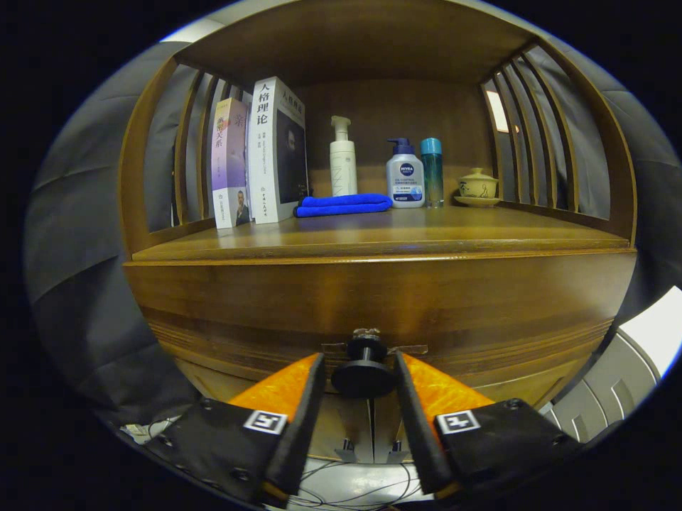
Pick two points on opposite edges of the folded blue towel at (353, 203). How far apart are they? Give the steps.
True size ≈ 13.3 cm
Edges: (296, 207), (392, 201)
Size in pixels = √((392 - 296)² + (207 - 201)²) = 96 px
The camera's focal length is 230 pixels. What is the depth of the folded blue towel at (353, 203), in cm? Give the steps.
Depth = focal length · true size / size in pixels = 230 · 13.3 / 96 = 31.9 cm
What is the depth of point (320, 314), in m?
0.150
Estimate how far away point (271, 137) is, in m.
0.242
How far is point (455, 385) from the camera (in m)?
0.094
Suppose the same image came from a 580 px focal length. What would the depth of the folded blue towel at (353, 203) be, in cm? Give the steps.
Depth = focal length · true size / size in pixels = 580 · 13.3 / 96 = 80.4 cm
